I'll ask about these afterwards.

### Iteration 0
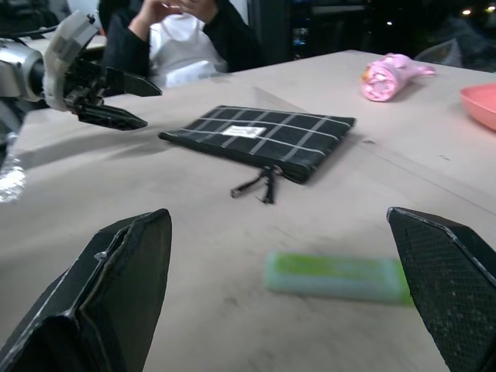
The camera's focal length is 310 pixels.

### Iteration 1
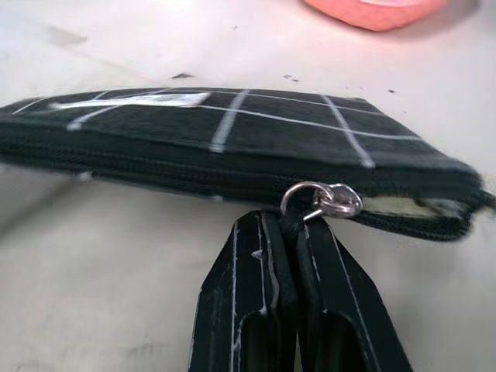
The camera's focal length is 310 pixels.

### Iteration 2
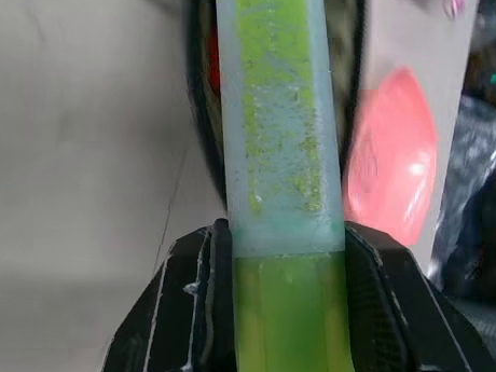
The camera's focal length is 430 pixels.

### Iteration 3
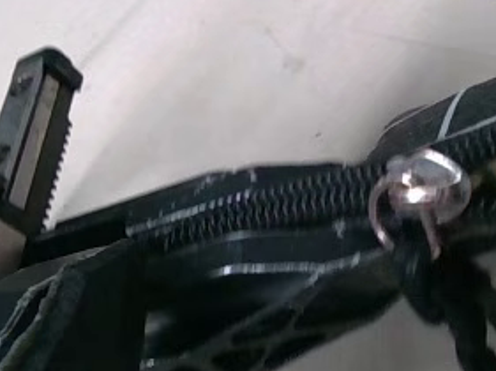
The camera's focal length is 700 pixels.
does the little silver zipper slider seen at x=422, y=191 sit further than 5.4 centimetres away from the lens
yes
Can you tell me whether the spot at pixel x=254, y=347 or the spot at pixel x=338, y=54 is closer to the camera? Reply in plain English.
Closer: the spot at pixel x=254, y=347
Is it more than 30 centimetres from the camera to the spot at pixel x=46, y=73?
no
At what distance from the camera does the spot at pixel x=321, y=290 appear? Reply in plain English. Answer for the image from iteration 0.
Its depth is about 18.8 centimetres.
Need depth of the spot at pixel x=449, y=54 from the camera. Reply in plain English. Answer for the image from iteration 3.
Estimated at 21.6 centimetres.
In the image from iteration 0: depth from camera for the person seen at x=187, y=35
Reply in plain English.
It's about 93.7 centimetres away.
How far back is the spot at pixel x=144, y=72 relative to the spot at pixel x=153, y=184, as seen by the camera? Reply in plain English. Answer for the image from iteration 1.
by 15.0 centimetres
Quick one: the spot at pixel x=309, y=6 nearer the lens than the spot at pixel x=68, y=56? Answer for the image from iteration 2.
yes
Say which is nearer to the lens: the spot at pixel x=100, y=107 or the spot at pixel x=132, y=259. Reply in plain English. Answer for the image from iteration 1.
The spot at pixel x=100, y=107, by the look of it.
